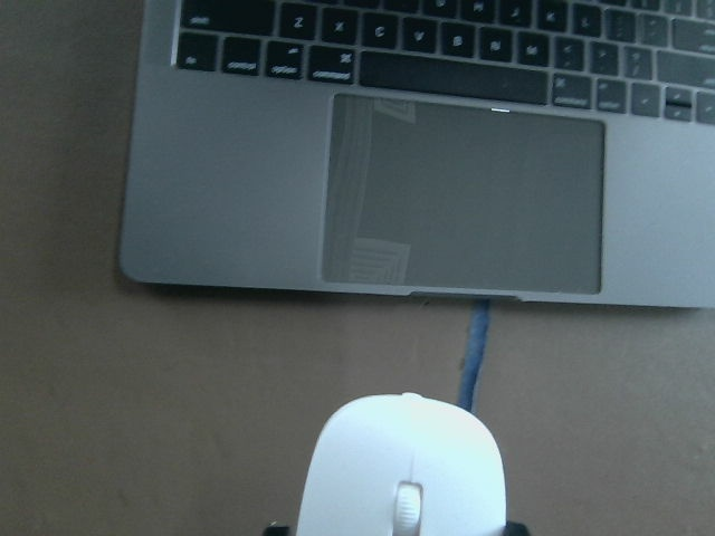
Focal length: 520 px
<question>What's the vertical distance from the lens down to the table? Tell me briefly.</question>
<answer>The camera is at 240 millimetres.</answer>
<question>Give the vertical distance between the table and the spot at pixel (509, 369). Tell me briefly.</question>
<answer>It's 0 millimetres up.</answer>
